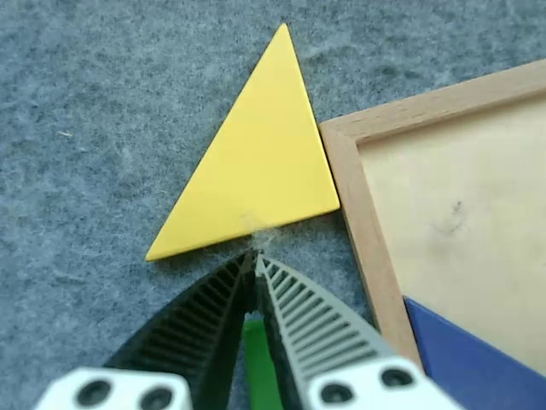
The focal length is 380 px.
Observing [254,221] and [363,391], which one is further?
[254,221]

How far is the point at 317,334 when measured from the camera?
0.085 metres

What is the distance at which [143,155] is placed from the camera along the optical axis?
0.460 ft

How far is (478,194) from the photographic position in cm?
13.2

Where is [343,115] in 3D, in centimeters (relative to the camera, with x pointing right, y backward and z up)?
(2.6, -13.9, 3.2)

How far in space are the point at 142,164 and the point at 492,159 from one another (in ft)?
0.403

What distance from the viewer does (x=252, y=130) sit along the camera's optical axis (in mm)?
131

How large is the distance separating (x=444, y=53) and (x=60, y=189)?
14.7cm

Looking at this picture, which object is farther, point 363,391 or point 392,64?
point 392,64

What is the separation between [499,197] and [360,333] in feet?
0.264

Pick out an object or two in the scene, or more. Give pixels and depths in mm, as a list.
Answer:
- yellow triangle [256,161]: 130 mm

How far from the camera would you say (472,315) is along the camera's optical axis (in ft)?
0.420

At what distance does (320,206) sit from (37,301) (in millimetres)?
105

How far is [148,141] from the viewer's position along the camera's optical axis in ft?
0.462

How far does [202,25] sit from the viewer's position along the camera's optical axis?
0.472ft

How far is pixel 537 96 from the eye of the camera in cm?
13.3

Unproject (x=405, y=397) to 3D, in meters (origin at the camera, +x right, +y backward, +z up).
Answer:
(0.022, -0.065, -0.032)
